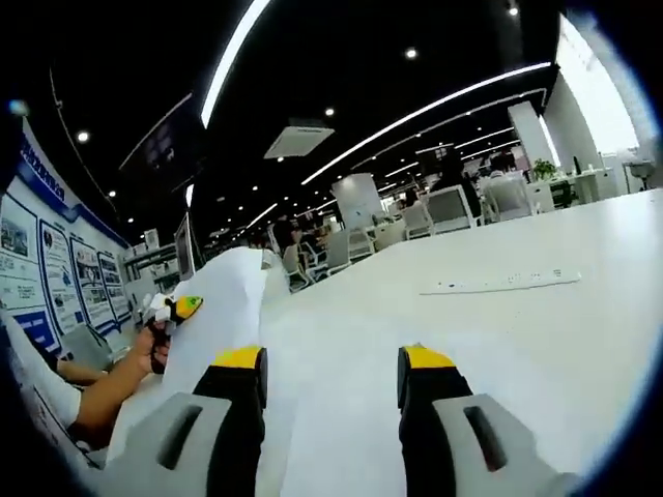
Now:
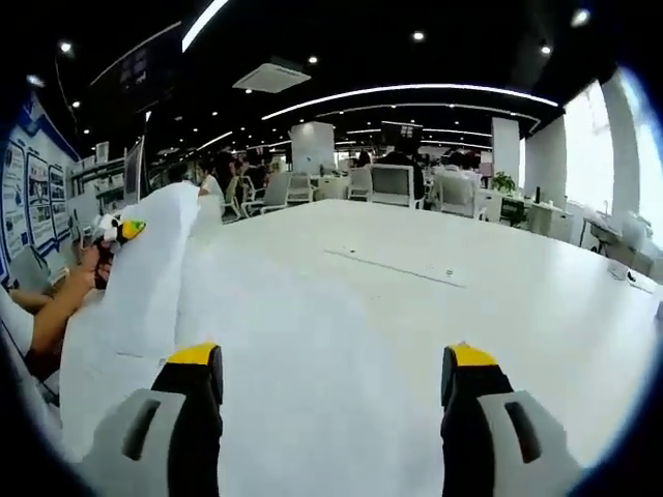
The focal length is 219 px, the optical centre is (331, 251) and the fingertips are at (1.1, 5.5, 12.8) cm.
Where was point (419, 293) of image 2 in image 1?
[541, 306]
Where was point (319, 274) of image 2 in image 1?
[425, 321]
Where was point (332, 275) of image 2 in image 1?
[440, 318]
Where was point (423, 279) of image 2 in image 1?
[533, 289]
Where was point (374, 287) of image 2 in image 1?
[494, 316]
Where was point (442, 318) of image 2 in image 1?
[576, 322]
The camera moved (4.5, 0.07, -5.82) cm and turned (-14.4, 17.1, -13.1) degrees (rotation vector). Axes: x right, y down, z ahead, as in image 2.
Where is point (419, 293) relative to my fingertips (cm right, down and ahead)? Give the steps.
In image 1: (541, 306)
Lens distortion: too large to triangulate
Depth by eye: about 29.9 cm
Right of the camera: about 12.8 cm
Down from the camera: about 6.2 cm
From the fingertips = (right, down, depth) - fingertips = (12.8, 6.2, 29.9) - (1.1, 5.5, 12.8) = (11.7, 0.7, 17.1) cm
Between the fingers? no
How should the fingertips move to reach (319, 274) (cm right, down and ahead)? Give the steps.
In image 1: (425, 321)
Lens distortion: too large to triangulate
Depth by eye: about 36.5 cm
Right of the camera: about -2.1 cm
Down from the camera: about 4.0 cm
From the fingertips = (right, down, depth) - fingertips = (-2.1, 4.0, 36.5) - (1.1, 5.5, 12.8) = (-3.2, -1.5, 23.7) cm
Between the fingers? no
